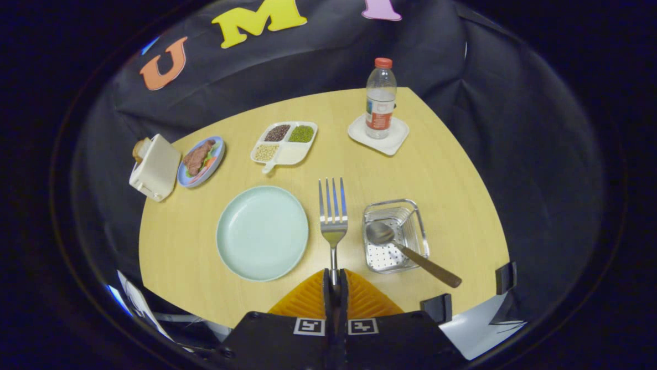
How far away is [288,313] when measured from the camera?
2.70 inches

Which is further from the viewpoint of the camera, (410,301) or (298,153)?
(298,153)

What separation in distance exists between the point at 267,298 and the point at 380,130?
1.576ft

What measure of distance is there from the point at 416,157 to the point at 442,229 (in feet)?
0.672

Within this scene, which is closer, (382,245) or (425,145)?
(382,245)

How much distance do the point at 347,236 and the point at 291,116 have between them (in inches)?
18.28

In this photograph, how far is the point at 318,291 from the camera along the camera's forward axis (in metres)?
0.096

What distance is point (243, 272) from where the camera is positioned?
0.880ft

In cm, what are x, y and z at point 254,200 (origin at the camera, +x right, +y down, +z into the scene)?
(-16.1, 3.6, 36.5)

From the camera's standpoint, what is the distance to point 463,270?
0.225 m

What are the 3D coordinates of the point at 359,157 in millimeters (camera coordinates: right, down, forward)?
(71, -75, 407)

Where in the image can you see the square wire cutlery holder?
[400,235]

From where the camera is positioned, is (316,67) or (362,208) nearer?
(362,208)

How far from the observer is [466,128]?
690mm

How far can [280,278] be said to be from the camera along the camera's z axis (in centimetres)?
27.4

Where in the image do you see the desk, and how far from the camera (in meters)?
(451, 173), 0.351 meters

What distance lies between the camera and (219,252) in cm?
29.0

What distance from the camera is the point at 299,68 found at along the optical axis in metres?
0.580

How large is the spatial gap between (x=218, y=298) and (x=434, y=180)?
22.61 inches
